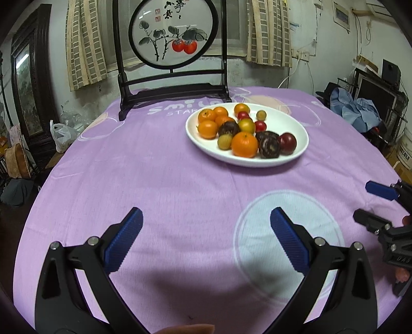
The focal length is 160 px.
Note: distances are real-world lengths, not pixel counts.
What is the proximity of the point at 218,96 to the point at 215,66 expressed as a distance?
63.1 cm

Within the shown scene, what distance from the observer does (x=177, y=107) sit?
454mm

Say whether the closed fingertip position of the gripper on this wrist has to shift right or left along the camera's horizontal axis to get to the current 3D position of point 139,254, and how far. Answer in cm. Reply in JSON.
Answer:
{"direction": "left", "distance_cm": 7.6}

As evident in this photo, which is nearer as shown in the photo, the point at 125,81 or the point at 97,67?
the point at 125,81

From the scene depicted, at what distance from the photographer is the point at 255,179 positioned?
233mm

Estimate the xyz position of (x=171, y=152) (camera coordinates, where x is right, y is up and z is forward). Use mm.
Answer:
(-65, 21, 292)

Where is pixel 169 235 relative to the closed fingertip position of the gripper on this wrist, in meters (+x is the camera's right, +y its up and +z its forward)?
(-0.042, -0.050, 0.039)

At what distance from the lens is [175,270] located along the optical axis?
13.7 centimetres

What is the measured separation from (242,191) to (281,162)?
76 millimetres

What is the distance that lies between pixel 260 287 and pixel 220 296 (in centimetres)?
4.2

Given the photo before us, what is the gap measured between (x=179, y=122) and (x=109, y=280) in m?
0.37

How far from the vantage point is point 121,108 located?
17.14 inches

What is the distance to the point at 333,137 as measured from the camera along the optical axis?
318 mm

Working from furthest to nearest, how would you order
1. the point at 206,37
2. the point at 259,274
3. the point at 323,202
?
the point at 206,37
the point at 323,202
the point at 259,274

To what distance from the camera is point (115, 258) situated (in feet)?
0.21

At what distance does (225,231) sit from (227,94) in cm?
40.4

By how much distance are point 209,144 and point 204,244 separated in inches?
7.28

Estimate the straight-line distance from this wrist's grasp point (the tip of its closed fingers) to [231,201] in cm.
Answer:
8.5

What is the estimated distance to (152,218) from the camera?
186 millimetres

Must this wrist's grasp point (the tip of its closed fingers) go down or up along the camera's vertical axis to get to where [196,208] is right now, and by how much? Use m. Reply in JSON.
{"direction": "down", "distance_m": 0.024}

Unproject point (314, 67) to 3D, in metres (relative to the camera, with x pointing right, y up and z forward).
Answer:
(0.924, 0.821, 0.920)

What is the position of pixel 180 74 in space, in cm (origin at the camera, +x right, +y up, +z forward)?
(-8.0, 28.0, 44.2)

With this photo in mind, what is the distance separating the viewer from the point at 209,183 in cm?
23.1

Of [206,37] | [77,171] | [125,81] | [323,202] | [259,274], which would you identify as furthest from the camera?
[125,81]

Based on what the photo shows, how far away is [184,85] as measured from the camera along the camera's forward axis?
1.555 ft

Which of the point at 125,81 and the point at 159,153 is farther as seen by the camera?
the point at 125,81

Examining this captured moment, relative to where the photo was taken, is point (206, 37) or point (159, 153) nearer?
point (159, 153)
